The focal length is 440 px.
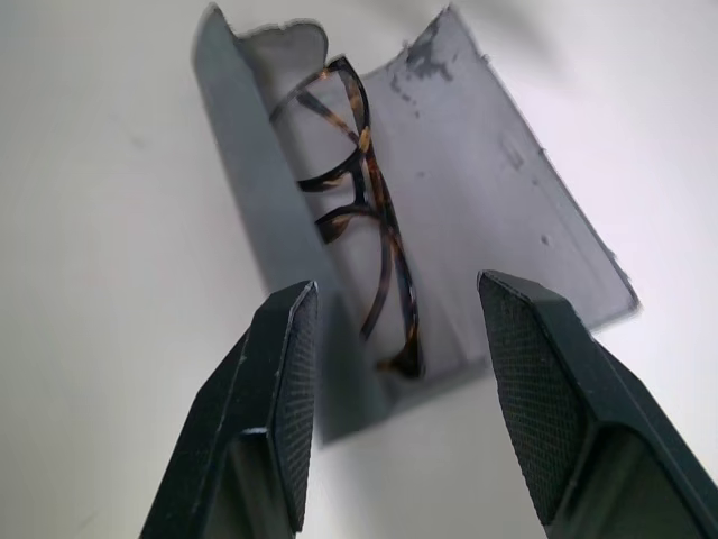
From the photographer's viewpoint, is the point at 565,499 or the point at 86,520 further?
the point at 86,520

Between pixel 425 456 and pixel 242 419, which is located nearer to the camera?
pixel 242 419

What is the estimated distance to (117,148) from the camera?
0.560 ft

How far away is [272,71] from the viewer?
206 millimetres

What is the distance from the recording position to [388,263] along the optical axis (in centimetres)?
17.9

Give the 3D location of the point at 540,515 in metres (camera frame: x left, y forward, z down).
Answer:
(-0.030, 0.072, 0.040)

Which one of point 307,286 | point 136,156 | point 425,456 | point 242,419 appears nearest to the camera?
point 242,419

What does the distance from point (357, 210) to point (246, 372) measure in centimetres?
12.8

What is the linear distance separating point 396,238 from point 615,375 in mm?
126

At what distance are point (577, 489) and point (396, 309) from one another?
0.11 meters

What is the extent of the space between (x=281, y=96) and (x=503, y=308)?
0.16 meters

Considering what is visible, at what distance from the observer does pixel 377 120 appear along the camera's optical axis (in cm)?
21.0

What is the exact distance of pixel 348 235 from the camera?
0.18 m

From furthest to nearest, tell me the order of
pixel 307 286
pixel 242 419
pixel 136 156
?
pixel 136 156 > pixel 307 286 > pixel 242 419

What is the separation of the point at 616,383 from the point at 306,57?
0.672 feet

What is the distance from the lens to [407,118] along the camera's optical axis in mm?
214

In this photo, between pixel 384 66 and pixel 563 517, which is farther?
pixel 384 66

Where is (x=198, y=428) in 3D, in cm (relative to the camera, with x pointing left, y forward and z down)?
(2.2, 6.1, 2.2)

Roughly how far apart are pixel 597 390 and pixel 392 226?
0.13m

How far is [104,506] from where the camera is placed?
120 mm

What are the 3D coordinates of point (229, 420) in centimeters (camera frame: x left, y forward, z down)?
(1.7, 6.1, 2.1)

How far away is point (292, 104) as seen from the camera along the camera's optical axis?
0.20 meters

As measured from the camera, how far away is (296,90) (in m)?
0.21
